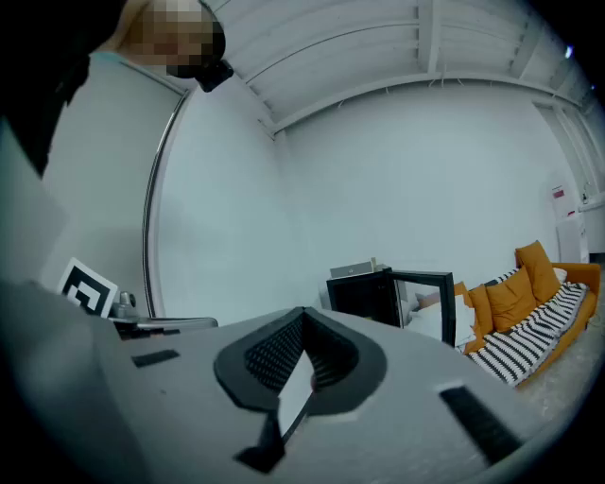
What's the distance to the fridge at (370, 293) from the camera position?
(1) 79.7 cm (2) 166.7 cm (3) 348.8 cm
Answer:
1
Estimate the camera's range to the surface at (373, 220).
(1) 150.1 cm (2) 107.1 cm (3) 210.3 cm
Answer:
2
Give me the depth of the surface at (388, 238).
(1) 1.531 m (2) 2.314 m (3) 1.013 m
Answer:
3
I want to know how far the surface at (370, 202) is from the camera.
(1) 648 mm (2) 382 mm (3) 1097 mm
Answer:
3
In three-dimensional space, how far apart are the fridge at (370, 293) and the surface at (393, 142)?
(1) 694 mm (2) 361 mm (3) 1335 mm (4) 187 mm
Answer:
3
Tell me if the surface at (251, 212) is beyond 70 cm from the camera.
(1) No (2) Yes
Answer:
2
